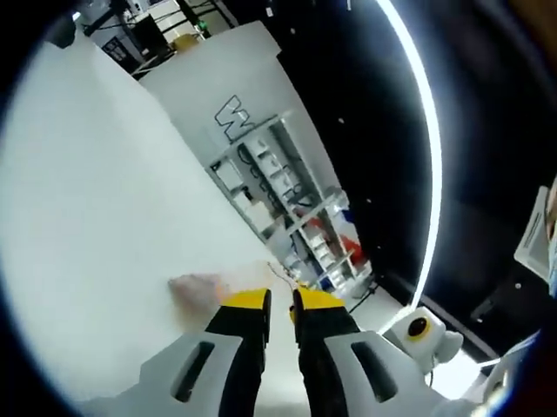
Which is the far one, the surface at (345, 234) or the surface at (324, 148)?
The surface at (345, 234), it's more distant.
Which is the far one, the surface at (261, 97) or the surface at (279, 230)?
The surface at (261, 97), it's more distant.
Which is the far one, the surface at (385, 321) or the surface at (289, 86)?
The surface at (385, 321), it's more distant.
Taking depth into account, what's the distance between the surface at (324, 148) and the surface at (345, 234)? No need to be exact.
Roughly 2.3 m in a straight line.
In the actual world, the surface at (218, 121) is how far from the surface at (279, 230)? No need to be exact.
Looks like 1.8 m.
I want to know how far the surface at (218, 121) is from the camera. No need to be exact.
The camera is 2.4 m from the surface at (218, 121).
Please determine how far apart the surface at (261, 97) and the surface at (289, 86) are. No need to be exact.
My estimate is 0.5 m.
